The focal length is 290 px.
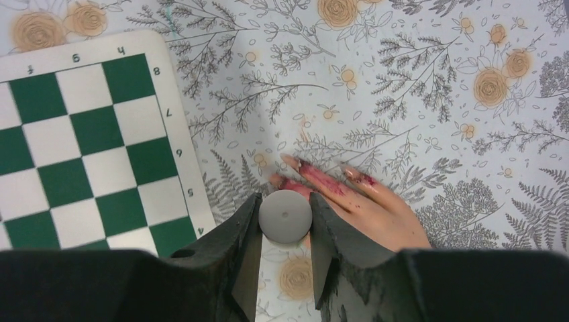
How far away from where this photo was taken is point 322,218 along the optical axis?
106mm

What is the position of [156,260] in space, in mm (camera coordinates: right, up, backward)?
(-16, -12, -36)

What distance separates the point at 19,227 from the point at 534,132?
0.511m

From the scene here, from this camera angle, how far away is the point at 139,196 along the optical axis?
10.14 inches

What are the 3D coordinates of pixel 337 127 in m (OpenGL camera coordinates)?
(0.049, 0.035, -0.281)

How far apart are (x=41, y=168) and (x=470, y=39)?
42.3cm

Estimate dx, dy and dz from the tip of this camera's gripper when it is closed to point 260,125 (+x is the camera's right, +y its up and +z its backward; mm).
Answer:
(-25, 54, -121)

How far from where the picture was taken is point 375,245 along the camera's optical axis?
0.080 m

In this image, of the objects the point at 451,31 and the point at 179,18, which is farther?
the point at 451,31

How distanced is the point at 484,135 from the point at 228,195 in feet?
0.893

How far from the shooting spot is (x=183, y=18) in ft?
0.839

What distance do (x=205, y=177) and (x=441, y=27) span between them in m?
0.278

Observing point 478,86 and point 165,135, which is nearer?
point 165,135

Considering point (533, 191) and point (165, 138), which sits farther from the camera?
point (533, 191)

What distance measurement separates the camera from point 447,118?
0.298 meters

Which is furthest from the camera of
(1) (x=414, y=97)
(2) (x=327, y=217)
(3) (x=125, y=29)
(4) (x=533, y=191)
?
(4) (x=533, y=191)

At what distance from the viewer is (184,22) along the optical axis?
0.256 metres

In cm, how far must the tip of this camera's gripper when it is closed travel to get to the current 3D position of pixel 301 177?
12.8

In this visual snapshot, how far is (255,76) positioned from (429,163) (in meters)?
0.195

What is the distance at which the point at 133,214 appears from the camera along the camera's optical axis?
0.258 metres

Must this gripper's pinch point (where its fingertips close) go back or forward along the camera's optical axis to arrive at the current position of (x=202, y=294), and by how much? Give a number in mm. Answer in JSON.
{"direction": "back", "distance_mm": 97}

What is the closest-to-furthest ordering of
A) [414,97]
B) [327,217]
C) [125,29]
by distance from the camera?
1. [327,217]
2. [125,29]
3. [414,97]

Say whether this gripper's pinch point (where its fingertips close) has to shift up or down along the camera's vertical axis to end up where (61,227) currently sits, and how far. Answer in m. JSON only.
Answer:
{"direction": "down", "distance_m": 0.037}

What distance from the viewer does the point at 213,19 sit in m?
0.259

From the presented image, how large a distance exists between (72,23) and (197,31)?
0.338 ft

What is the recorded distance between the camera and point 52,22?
0.790 feet

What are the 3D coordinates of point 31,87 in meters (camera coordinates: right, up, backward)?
(-0.214, 0.064, -0.241)
